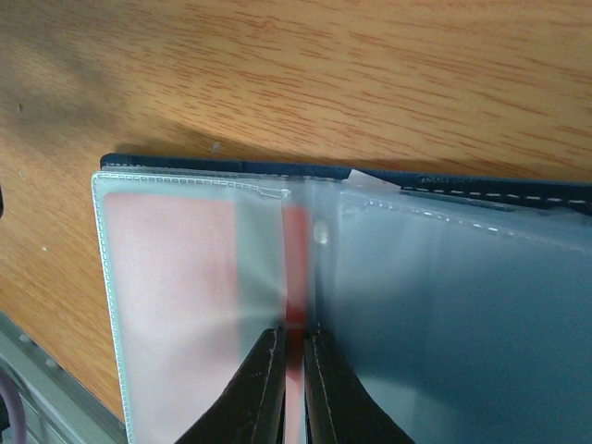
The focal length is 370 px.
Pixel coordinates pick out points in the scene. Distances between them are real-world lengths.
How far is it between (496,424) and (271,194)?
2.58 inches

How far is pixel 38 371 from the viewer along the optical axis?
0.217 metres

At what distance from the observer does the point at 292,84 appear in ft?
0.276

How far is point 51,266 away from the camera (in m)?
0.165

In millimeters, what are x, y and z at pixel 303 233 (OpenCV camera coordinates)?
(2, 3, 82)

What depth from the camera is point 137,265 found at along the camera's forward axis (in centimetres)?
10.7

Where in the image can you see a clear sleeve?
[190,277]

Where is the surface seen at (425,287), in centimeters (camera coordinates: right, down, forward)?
(2.6, 1.3, 7.1)

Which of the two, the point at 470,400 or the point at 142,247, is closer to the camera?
the point at 470,400

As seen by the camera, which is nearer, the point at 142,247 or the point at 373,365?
the point at 373,365

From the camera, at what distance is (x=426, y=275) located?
70 mm

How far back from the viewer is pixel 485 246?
0.063 m

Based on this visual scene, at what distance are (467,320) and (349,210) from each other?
1.21 inches

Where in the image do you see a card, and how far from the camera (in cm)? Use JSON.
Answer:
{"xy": [294, 264], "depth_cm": 8.5}

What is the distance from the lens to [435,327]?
7.2 cm

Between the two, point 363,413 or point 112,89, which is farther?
point 112,89

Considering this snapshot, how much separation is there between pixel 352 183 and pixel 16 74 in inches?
5.75

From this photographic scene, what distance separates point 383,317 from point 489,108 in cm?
4.6

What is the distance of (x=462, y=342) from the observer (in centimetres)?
7.0
